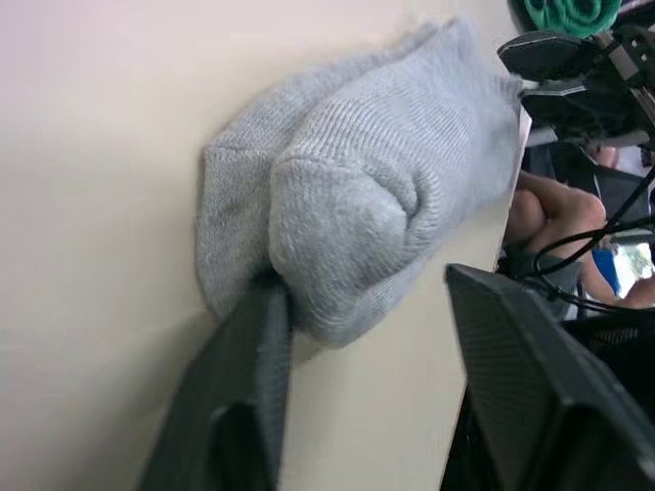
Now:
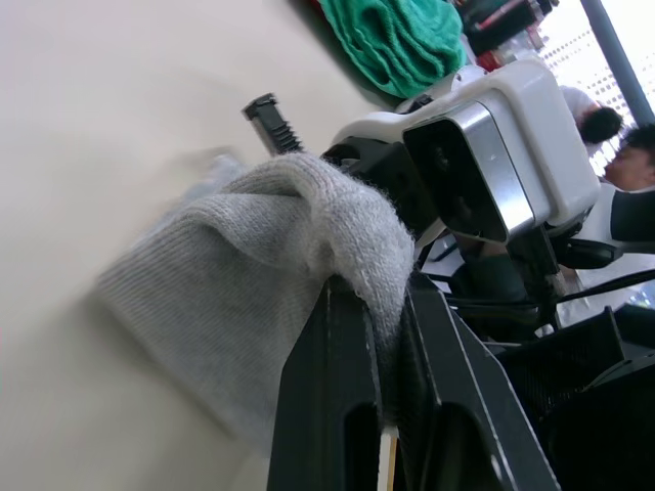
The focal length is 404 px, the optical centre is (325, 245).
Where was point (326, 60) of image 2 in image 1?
out of view
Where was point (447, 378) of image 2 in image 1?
on the gripper
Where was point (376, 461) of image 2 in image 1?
on the gripper
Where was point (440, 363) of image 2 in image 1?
on the gripper
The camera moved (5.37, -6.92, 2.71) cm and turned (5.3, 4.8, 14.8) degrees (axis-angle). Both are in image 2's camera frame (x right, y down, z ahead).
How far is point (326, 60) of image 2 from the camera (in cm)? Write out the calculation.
In image 1: out of view, so can't triangulate
Depth ~ 33.7 cm
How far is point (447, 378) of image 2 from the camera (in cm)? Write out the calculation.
In image 1: it moves with the camera, so can't triangulate
Depth ~ 6.0 cm
